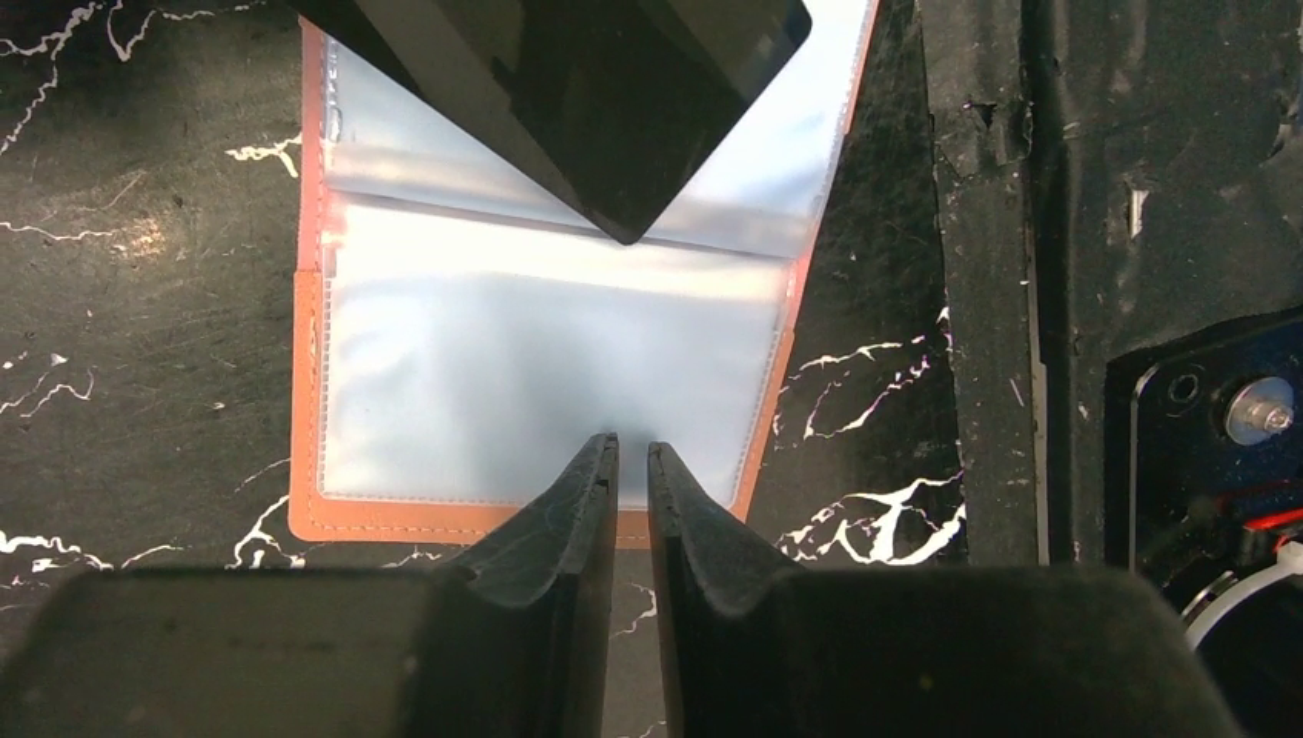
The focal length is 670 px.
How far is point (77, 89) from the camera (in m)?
0.116
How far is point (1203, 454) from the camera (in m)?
0.191
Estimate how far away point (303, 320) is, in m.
0.135
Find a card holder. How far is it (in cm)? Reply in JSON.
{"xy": [504, 337], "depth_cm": 14.1}
